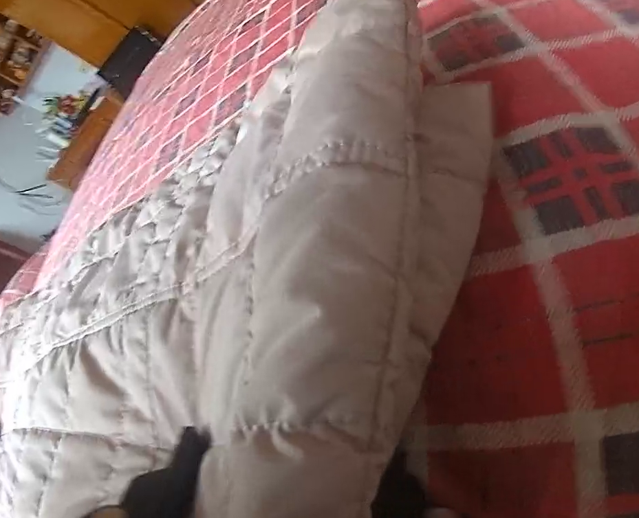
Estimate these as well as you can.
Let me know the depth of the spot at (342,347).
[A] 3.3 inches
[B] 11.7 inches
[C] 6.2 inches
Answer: A
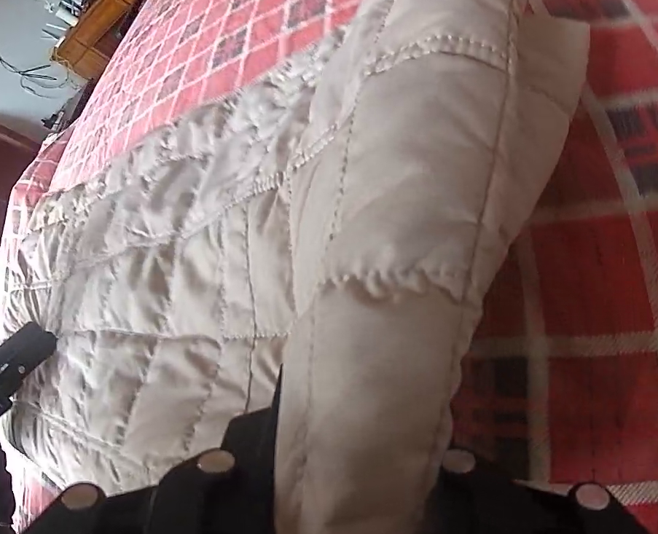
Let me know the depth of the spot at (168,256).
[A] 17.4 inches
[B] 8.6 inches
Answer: B
